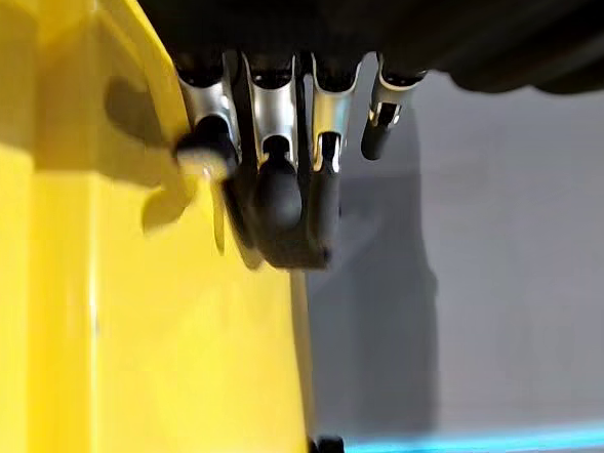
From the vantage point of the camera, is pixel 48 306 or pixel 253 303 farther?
pixel 253 303

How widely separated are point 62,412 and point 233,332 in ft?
0.26

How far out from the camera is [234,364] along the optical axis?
140 millimetres

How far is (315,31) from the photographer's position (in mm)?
63

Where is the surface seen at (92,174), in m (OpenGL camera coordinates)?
(-0.049, 0.012, -0.076)

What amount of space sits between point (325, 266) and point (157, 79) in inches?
4.22

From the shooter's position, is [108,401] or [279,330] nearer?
[108,401]

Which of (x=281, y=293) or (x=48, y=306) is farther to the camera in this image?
(x=281, y=293)

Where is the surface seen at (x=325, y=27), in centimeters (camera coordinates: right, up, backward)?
(0.5, 3.9, -6.2)

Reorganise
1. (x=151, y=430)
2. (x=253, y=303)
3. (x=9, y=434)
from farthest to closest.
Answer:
(x=253, y=303) > (x=151, y=430) > (x=9, y=434)

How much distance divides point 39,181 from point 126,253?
2.4cm

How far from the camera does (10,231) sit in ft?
0.21

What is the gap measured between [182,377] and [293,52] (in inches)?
3.98

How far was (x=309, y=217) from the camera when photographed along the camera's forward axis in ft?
0.37

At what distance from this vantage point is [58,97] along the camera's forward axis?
0.08 meters

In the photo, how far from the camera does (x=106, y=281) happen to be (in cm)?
7.6

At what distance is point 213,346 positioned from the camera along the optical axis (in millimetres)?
123

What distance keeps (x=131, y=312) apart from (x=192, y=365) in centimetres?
3.5

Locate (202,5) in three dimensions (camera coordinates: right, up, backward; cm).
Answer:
(-2.0, 4.4, -6.3)

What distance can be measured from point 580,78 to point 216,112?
0.09 m

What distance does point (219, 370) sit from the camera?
0.13 m

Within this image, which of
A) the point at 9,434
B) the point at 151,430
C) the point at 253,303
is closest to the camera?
the point at 9,434

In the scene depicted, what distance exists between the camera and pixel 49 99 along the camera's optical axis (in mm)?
78
